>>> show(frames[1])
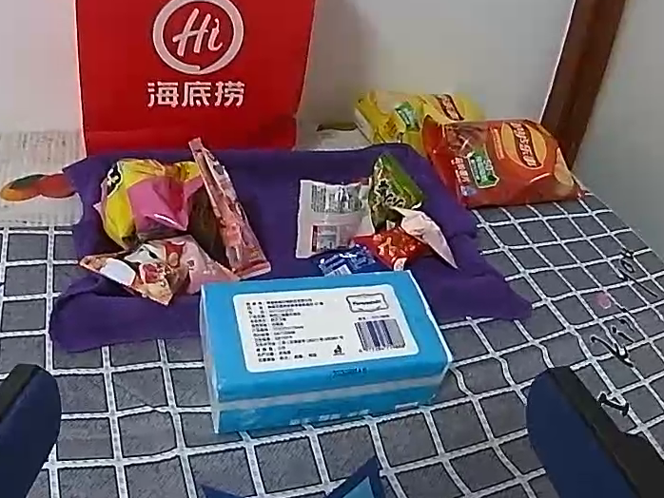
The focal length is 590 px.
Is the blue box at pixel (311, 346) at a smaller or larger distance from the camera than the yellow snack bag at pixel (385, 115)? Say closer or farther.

Closer.

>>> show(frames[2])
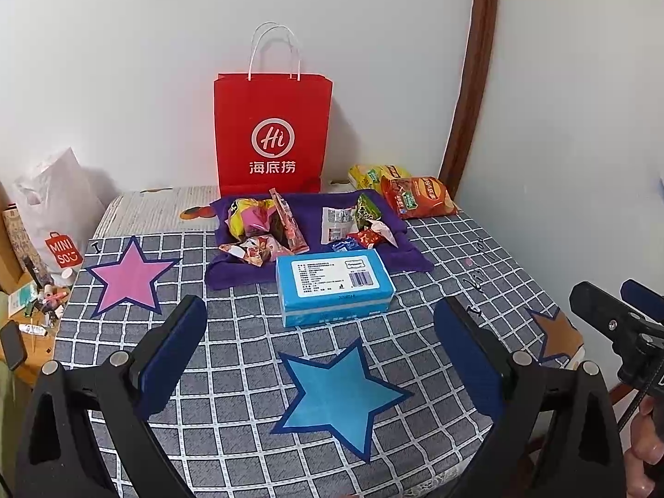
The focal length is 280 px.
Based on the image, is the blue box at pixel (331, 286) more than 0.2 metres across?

Nope.

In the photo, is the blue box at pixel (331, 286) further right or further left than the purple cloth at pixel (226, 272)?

Right.

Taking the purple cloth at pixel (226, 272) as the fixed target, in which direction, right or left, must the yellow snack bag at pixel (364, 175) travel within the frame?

Left.

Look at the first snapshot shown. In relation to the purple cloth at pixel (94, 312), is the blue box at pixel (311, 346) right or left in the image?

Right.

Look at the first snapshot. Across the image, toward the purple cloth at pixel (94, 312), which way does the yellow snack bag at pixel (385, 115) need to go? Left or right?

Left.

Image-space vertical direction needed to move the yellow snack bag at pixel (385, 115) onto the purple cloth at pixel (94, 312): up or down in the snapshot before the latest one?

Down.

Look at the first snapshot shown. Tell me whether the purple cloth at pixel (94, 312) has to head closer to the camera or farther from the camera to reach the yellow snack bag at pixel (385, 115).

Farther.

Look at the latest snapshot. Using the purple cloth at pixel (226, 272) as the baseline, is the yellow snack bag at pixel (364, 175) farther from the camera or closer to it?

Farther.

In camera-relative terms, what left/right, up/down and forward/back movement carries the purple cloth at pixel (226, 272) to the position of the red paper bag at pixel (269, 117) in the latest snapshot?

Right by 0.046 metres, up by 0.271 metres, forward by 0.100 metres.

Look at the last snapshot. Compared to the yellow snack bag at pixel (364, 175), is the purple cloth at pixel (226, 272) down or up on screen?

Down.

